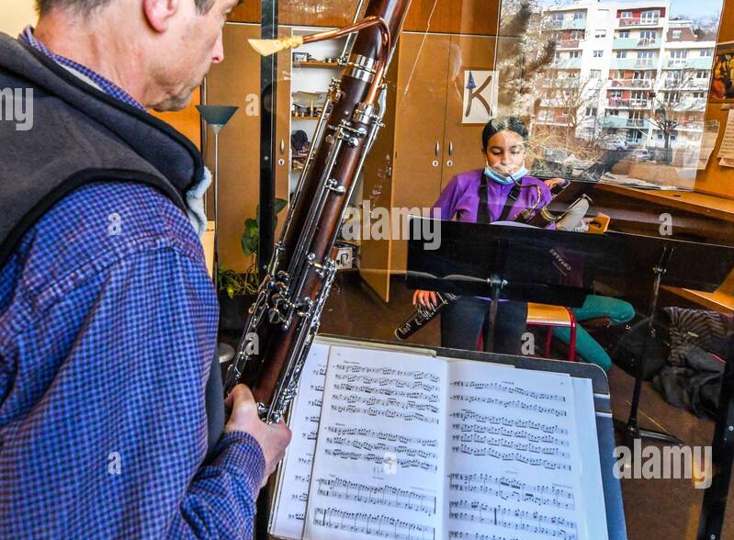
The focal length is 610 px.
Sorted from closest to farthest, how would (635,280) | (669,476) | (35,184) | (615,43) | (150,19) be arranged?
(35,184) < (150,19) < (615,43) < (635,280) < (669,476)

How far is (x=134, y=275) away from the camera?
1.85 feet

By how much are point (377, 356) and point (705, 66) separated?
64.9 inches

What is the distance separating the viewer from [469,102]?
261 cm

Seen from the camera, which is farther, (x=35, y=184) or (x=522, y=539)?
(x=522, y=539)

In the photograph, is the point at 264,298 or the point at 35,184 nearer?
the point at 35,184

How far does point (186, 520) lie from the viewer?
0.65 meters

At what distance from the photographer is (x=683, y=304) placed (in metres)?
2.59

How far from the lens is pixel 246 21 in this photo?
5.15 metres

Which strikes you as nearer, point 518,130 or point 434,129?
point 518,130

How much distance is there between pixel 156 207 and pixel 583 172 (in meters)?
1.70

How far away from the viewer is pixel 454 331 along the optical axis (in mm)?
2576

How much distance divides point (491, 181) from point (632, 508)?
5.27 ft

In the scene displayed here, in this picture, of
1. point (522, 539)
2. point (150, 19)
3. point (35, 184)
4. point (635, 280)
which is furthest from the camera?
point (635, 280)

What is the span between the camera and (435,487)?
1.15 metres

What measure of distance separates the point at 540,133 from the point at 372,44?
1198mm

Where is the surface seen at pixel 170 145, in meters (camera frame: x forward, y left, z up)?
(0.68, 0.21, 0.14)

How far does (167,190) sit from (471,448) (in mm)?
785

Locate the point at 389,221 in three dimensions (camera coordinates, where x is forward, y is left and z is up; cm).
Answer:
(427, -17, 34)

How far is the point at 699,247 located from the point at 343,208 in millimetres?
1633

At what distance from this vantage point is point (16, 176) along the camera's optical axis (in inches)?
22.8

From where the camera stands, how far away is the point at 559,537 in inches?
41.9

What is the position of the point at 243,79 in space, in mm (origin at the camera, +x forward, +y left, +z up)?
(5181, 1023, 1596)
